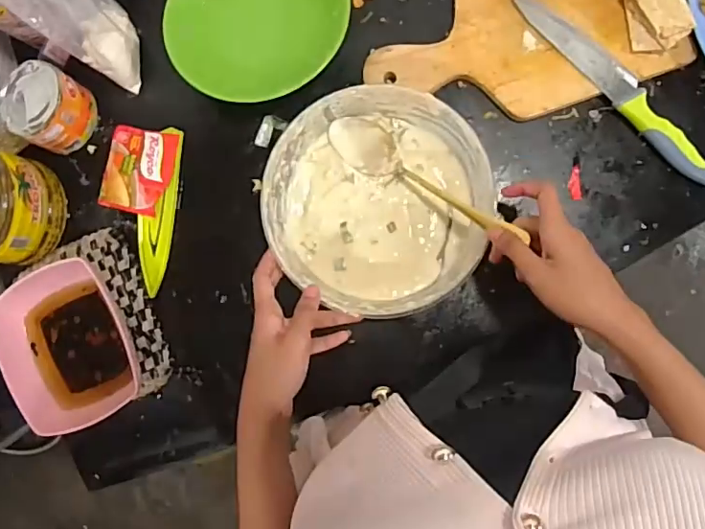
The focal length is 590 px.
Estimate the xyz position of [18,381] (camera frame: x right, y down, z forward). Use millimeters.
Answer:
(-311, 118, 481)

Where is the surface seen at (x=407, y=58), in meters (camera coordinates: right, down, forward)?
(0.049, -0.186, 0.512)

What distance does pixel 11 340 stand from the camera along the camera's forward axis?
491mm

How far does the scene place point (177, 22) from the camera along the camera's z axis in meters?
0.50

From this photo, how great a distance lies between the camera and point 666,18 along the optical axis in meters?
0.46

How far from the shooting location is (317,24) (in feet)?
1.60

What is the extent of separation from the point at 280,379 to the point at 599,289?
0.23 m

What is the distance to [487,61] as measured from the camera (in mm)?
500

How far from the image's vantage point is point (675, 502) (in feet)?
0.68

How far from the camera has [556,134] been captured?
1.670 feet

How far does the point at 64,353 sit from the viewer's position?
1.695 feet

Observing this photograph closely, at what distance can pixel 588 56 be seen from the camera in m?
0.49

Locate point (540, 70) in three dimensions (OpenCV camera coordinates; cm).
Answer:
(17.0, -17.3, 49.3)

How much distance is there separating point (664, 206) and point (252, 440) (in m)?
0.42
